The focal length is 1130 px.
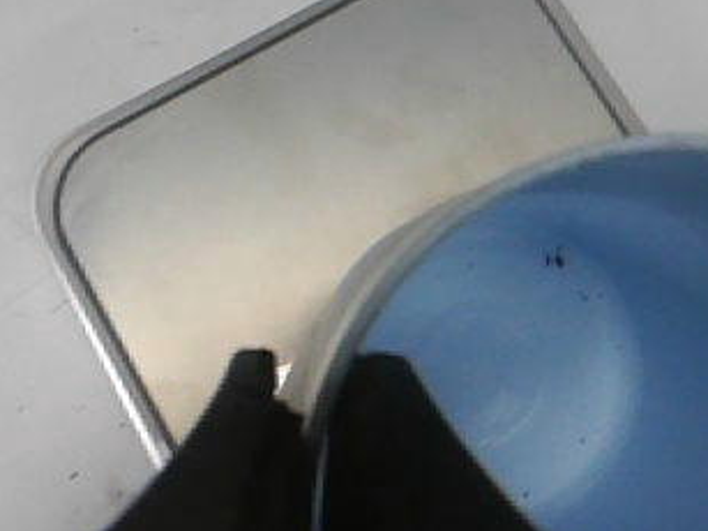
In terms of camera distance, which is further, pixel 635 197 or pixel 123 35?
pixel 123 35

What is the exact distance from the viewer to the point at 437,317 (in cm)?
18.8

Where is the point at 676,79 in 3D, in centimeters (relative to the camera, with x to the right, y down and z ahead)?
(9.4, -5.4, 32.8)

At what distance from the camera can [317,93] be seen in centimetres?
27.6

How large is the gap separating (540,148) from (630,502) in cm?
11.5

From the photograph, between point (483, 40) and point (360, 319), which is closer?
point (360, 319)

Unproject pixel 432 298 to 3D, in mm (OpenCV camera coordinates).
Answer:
(13, 5, 187)

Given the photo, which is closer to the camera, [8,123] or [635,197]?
[635,197]

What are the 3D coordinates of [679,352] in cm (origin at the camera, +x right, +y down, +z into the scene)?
(5.2, 1.4, 18.5)

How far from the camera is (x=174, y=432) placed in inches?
10.26

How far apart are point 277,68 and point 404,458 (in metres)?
0.190

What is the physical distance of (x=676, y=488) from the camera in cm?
18.2

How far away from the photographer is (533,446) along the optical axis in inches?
7.54

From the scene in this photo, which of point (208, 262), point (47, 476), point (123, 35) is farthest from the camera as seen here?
point (123, 35)

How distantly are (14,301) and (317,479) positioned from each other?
206 millimetres

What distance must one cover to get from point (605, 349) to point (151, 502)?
116mm

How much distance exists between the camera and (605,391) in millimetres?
191

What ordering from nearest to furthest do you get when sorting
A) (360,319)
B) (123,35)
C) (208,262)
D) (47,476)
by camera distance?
(360,319) → (208,262) → (47,476) → (123,35)

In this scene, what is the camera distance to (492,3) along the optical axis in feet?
0.938

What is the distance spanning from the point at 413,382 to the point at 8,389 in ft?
0.670

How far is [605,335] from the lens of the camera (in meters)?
0.191

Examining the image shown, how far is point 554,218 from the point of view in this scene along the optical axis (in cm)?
18.4

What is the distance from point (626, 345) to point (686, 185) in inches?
1.30
